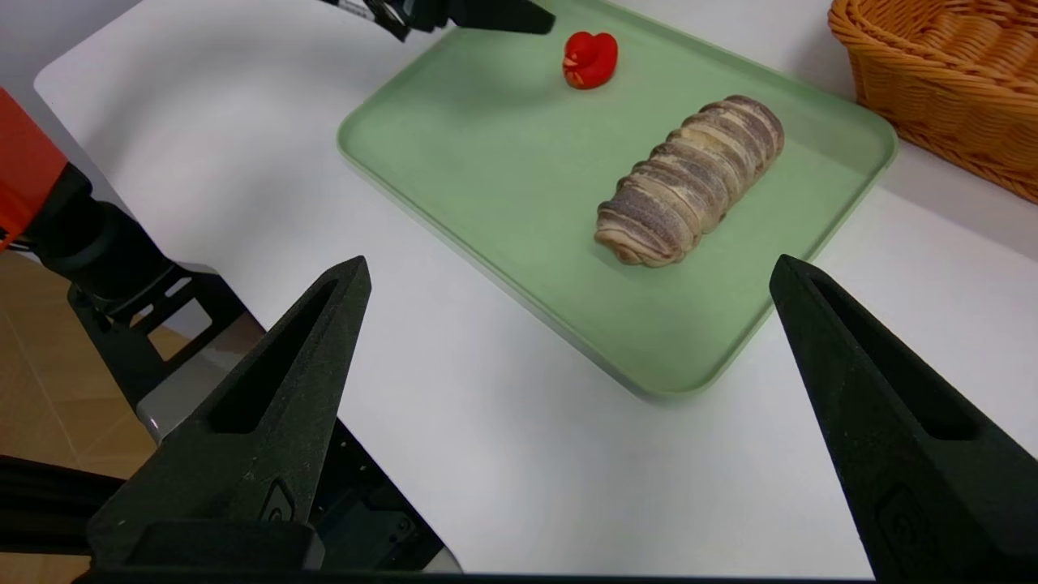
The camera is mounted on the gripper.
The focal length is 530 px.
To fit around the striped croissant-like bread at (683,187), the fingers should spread seven centimetres.
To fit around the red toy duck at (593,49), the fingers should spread four centimetres.
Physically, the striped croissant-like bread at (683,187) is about fifteen centimetres in length.
